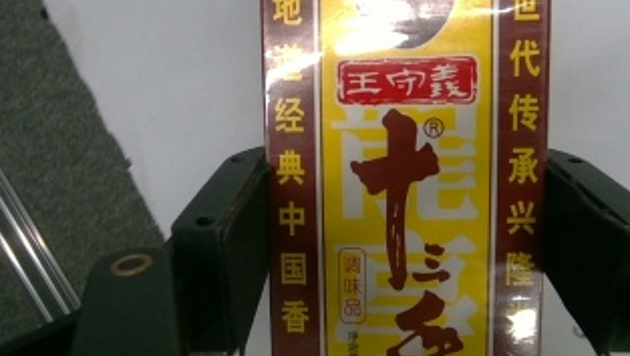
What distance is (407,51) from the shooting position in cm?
7.7

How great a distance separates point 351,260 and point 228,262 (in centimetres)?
2.6

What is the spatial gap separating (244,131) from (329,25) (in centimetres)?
5.2

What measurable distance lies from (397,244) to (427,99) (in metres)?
0.028

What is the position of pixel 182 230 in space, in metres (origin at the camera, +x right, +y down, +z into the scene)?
(-0.019, 0.007, 0.066)

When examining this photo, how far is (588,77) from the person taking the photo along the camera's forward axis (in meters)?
0.105

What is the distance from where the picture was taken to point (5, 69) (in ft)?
2.744

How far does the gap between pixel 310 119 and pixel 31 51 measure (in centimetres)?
93.4

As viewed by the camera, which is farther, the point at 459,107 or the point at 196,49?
the point at 196,49

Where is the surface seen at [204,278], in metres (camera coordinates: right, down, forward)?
(-0.016, 0.015, 0.067)

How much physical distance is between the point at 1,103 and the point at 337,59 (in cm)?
96.0

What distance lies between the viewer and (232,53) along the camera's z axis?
12.0 cm

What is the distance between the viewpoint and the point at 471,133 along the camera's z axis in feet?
0.254

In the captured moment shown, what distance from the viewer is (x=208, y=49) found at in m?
0.121

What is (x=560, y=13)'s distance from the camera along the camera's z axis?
104 millimetres

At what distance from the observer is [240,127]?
0.123 meters

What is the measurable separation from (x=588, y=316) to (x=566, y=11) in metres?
0.077

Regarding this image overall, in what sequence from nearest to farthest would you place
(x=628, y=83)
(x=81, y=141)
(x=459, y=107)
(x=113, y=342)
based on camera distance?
(x=113, y=342), (x=459, y=107), (x=628, y=83), (x=81, y=141)

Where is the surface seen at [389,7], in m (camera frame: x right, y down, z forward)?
(0.013, -0.031, 0.077)

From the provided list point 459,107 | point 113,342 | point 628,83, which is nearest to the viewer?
point 113,342

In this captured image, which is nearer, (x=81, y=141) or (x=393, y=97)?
(x=393, y=97)

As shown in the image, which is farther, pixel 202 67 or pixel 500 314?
pixel 202 67

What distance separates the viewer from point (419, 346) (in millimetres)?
85
